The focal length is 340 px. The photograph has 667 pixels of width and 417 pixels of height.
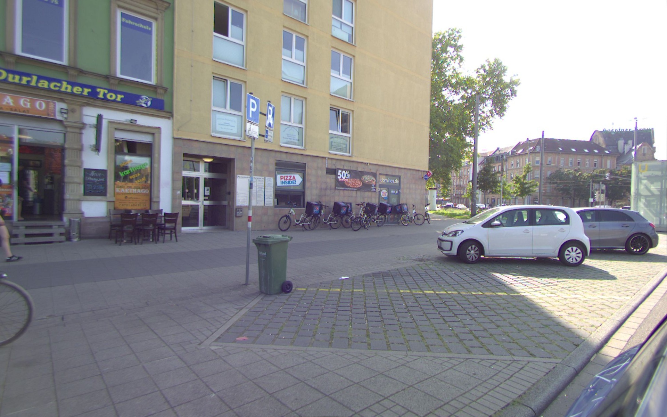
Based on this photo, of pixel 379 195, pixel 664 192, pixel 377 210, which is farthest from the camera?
pixel 664 192

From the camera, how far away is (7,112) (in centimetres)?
928

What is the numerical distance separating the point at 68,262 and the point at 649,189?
94.1ft

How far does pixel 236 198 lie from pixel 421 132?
12797 millimetres

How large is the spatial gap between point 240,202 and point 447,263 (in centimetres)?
834

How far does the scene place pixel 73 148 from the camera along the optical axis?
1014cm

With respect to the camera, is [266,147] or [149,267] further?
[266,147]

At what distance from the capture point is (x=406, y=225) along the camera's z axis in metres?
19.1

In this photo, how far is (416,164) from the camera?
21076 mm

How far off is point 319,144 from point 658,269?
12.1m

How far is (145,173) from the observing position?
12624 mm

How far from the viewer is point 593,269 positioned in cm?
770

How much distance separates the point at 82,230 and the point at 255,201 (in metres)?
5.82

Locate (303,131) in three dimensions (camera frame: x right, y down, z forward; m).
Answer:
(-1.17, -3.15, 15.51)

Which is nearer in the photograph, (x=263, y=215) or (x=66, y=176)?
(x=66, y=176)

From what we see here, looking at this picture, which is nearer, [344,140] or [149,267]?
[149,267]

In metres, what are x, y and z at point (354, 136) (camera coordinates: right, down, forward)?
(1.30, -3.33, 17.56)

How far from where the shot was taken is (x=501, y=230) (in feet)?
28.5

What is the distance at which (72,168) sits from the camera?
1017cm

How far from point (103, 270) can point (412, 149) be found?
57.4 ft

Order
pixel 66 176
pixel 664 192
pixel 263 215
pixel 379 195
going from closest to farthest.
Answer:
pixel 66 176
pixel 263 215
pixel 379 195
pixel 664 192

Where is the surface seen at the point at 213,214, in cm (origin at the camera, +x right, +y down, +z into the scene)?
(-530, 42, 1588)

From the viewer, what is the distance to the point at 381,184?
19238 mm
